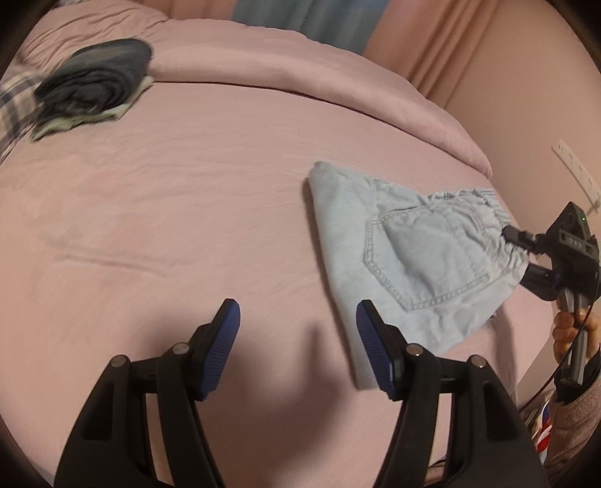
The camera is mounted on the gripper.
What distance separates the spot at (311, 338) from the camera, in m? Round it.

0.16m

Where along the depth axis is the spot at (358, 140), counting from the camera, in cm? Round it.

40cm

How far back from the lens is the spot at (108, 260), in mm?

136mm

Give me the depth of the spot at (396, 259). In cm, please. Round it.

19cm

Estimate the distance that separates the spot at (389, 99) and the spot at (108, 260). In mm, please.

672mm

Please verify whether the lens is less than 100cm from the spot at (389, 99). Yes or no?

yes

